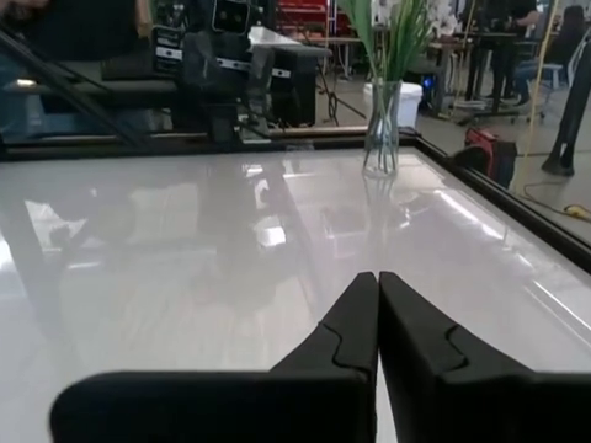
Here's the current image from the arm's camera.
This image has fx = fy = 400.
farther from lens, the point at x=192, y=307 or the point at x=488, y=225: The point at x=488, y=225.
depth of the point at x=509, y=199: 47.8 cm.
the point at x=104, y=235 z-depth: 42.0 cm.
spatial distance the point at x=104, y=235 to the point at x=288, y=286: 20.5 cm.
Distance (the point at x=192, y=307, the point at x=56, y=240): 18.5 cm.
